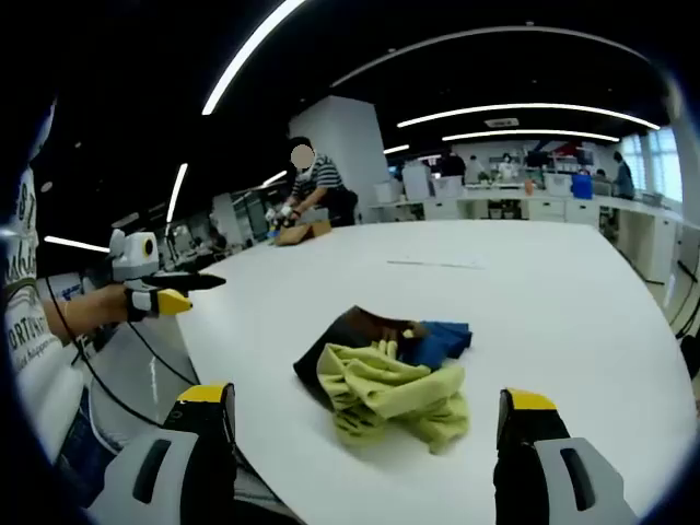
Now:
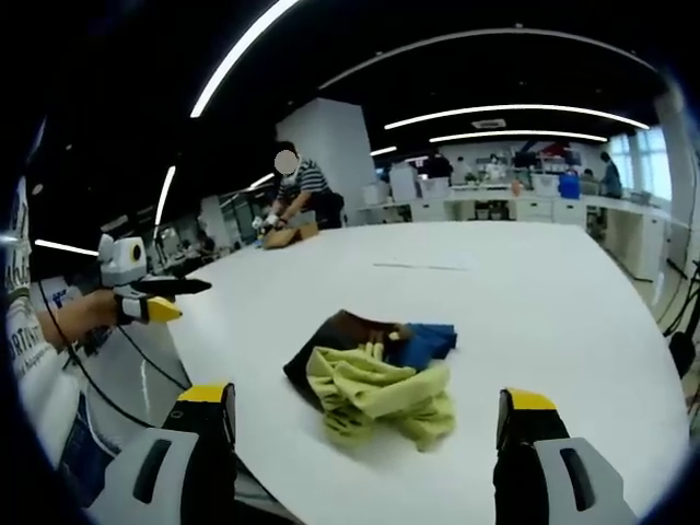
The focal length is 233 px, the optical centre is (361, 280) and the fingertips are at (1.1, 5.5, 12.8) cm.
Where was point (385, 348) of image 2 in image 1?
[399, 346]
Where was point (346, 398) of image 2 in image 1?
[357, 397]
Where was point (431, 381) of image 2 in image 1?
[445, 381]
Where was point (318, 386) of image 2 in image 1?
[329, 385]
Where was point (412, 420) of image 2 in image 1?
[426, 421]
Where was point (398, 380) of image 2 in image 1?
[412, 379]
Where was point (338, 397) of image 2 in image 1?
[349, 396]
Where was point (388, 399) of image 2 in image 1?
[401, 399]
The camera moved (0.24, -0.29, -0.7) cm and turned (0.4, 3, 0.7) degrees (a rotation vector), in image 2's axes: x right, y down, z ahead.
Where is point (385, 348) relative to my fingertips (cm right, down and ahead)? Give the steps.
In image 1: (399, 346)
Lens distortion: small
With the camera's turn undone = (399, 346) rotated by (-0.4, -3, -0.7) degrees = (387, 347)
Parallax in x = 387 - 385 = 2 px, too small to triangulate
Depth ≈ 24.5 cm
Right of the camera ≈ 2.6 cm
Down from the camera ≈ 7.4 cm
From the fingertips = (right, down, depth) - fingertips = (2.6, 7.4, 24.5) - (1.1, 5.5, 12.8) = (1.5, 1.9, 11.7) cm
Between the fingers? no
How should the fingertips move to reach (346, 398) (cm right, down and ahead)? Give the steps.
In image 1: (357, 397)
Lens distortion: small
With the camera's turn undone = (357, 397) rotated by (-0.4, -3, -0.7) degrees = (346, 399)
Parallax in y = 399 - 398 = 1 px, too small to triangulate
Depth ≈ 19.2 cm
Right of the camera ≈ -1.4 cm
Down from the camera ≈ 10.8 cm
From the fingertips = (right, down, depth) - fingertips = (-1.4, 10.8, 19.2) - (1.1, 5.5, 12.8) = (-2.5, 5.3, 6.4) cm
Between the fingers? no
